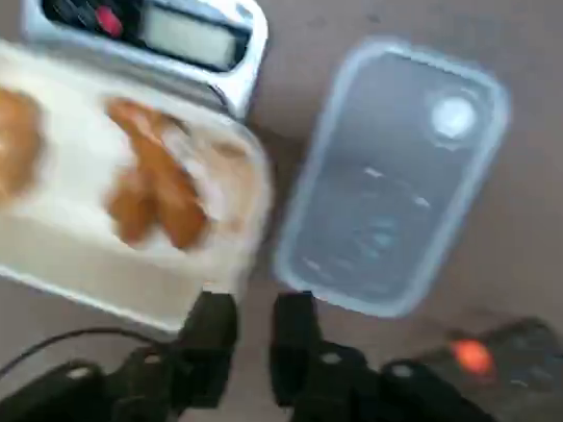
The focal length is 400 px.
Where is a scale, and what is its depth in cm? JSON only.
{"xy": [184, 29], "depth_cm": 24.6}
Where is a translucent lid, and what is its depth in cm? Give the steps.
Position in the image: (413, 125)
Edges: (338, 305), (441, 55)
Apparent span = √((441 − 338)² + (305 − 55)²) = 270 px
True span ≈ 19.3 cm
Depth = focal length × true span ÷ apparent span = 400 × 19.3 ÷ 270 = 28.6 cm
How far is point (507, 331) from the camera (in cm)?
31.1
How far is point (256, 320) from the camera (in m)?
0.325
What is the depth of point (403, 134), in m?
0.271
